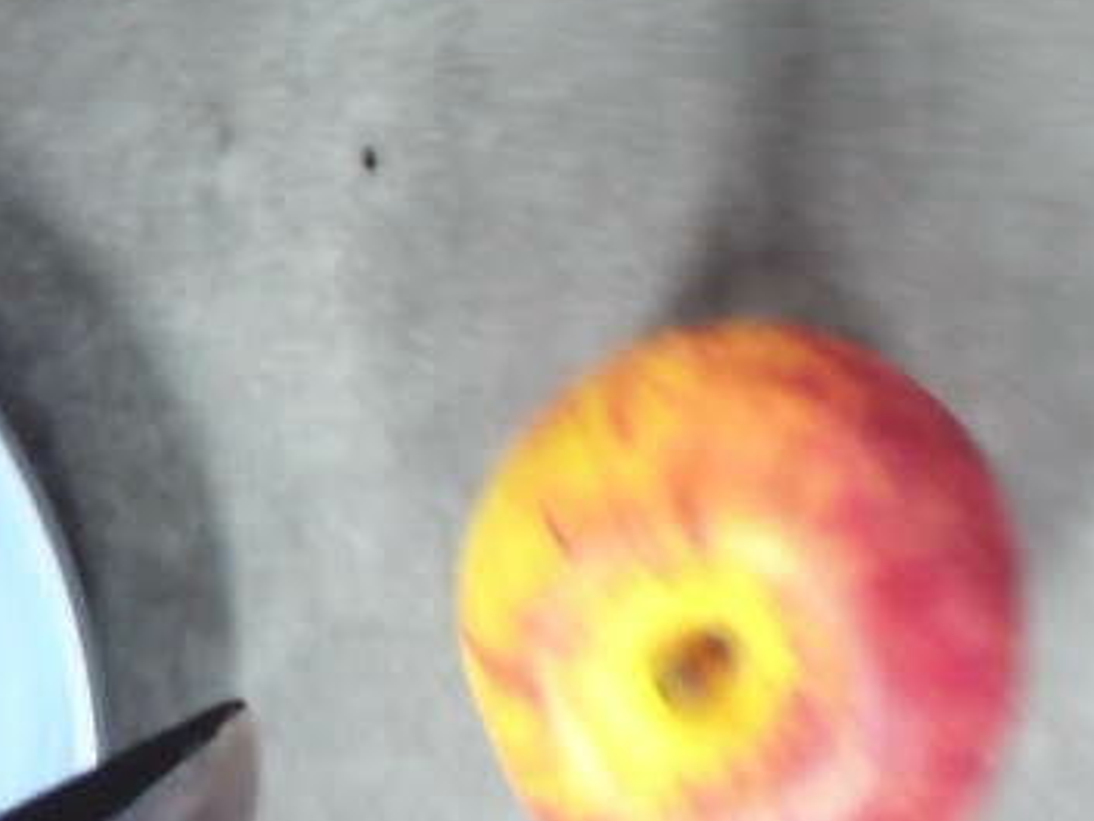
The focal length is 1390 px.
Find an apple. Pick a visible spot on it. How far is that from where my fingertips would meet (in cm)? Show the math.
Where the fingertips would meet: at (754, 739), depth ~ 13.4 cm
Apple: at (742, 580), depth ~ 15.9 cm
Forward = object depth - fingertip depth = 15.9 - 13.4 = 2.5 cm
Right of the fingertips ~ -0.1 cm
Down from the fingertips ~ -1.3 cm
Distance = sqrt(forward**2 + right**2 + down**2) = sqrt(2.5**2 + (-0.1)**2 + (-1.3)**2) = 2.8 cm
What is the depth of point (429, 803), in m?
0.239
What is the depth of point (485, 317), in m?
0.227
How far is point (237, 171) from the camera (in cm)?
22.9
